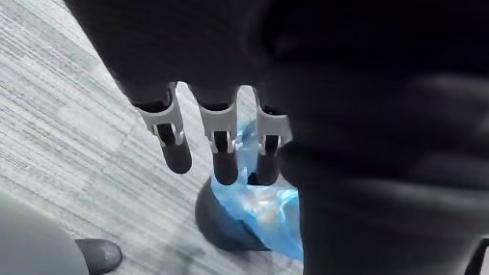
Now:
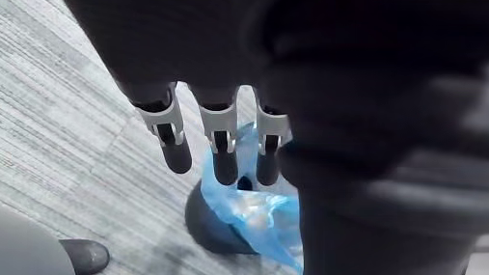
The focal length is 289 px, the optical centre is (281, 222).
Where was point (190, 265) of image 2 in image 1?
[201, 263]
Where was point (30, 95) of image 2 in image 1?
[41, 96]
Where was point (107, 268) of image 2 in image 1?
[120, 267]
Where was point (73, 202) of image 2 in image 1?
[86, 201]
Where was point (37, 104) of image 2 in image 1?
[48, 106]
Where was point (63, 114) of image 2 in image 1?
[73, 115]
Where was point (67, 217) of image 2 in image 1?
[80, 217]
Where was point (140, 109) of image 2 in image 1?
on the gripper
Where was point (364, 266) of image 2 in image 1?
on the gripper
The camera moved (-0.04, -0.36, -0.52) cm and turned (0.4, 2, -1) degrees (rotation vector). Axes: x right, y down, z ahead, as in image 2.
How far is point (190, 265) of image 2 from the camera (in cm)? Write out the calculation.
Match in image 1: (201, 263)
Lens distortion: small
Without the rotation = (201, 263) rotated by (-0.4, -2, 1) degrees = (189, 264)
Disparity in x = 189 - 190 = -1 px, too small to triangulate
Estimated depth ≈ 60.6 cm
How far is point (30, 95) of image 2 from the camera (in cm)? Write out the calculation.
Match in image 1: (41, 96)
Lens distortion: small
Without the rotation = (41, 96) rotated by (-0.4, -2, 1) degrees = (27, 90)
Disparity in y = 90 - 95 = -5 px, too small to triangulate
Estimated depth ≈ 49.0 cm
